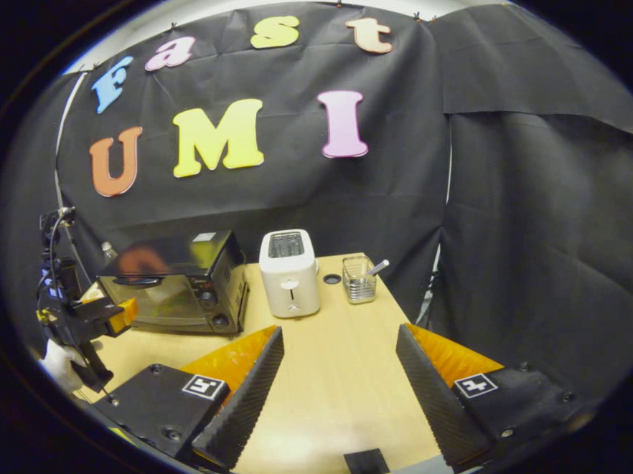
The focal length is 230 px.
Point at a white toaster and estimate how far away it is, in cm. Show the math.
Pixel: (288, 264)
Edges: (262, 278), (318, 267)
Size in pixels = √((318 − 262)² + (278 − 267)²) = 57 px
Physical size ≈ 12.5 cm
Depth = focal length × physical size ÷ size in pixels = 230 × 12.5 ÷ 57 = 50.4 cm
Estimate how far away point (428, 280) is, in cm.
103.0
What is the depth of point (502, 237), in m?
0.613
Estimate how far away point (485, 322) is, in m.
0.685
